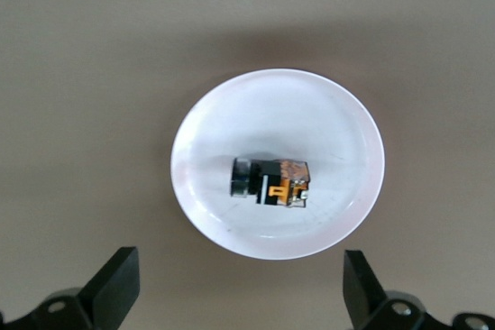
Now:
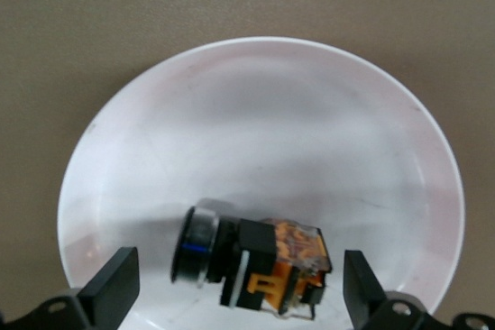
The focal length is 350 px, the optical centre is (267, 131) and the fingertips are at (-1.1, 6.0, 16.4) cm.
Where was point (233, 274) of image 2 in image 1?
[260, 187]
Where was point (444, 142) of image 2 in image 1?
[375, 126]
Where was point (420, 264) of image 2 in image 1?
[362, 191]
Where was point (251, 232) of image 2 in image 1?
[267, 166]
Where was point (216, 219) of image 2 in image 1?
[249, 162]
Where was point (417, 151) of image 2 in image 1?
[363, 129]
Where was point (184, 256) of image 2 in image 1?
[235, 183]
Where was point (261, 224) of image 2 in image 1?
[273, 162]
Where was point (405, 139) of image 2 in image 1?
[356, 123]
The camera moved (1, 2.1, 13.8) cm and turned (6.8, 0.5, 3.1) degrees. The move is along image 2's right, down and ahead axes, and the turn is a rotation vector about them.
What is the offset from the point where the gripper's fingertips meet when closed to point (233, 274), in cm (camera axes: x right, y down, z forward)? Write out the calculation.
Same point in image 1: (260, 187)
Lens distortion: small
Without the rotation = (260, 187) rotated by (-6.8, -0.5, -3.1) degrees = (261, 231)
Disparity in y = 231 - 274 = -43 px
Pixels from centre = 231 - 131 = 100 px
Depth = (focal length * move down - pixels from centre * move ahead) / disparity = (350 * 2.1 - 100 * 13.8) / (-43) = (735 - 1380) / (-43) = -645 / (-43) = 15.0 cm
Right of the camera = (x - centre x) * depth / focal length = (233 - 267) * 15.0 / 350 = -1.5 cm
Down from the camera = (y - centre y) * depth / focal length = (274 - 131) * 15.0 / 350 = 6.1 cm
Offset = (right, down, depth) - fingertips = (-1.5, 6.1, 15.0) - (-1.1, 6.0, 16.4) = (-0.4, 0.1, -1.4) cm
Would the fingertips close on that exact spot? yes
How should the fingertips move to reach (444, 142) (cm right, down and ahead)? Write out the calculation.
Same point in image 1: (375, 126)
Lens distortion: small
Without the rotation = (375, 126) rotated by (-6.8, -0.5, -3.1) degrees = (373, 162)
Disparity in x = 373 - 444 = -71 px
Pixels from centre = 373 - 267 = 106 px
Depth = (focal length * move right - pixels from centre * move ahead) / disparity = (350 * 1 - 106 * 13.8) / (-71) = (350 - 1462.8) / (-71) = -1112.8 / (-71) = 15.7 cm
Right of the camera = (x - centre x) * depth / focal length = (444 - 267) * 15.7 / 350 = 7.9 cm
Down from the camera = (y - centre y) * depth / focal length = (142 - 131) * 15.7 / 350 = 0.5 cm
Offset = (right, down, depth) - fingertips = (7.9, 0.5, 15.7) - (-1.1, 6.0, 16.4) = (9.0, -5.5, -0.7) cm
Would the fingertips close on that exact spot? no
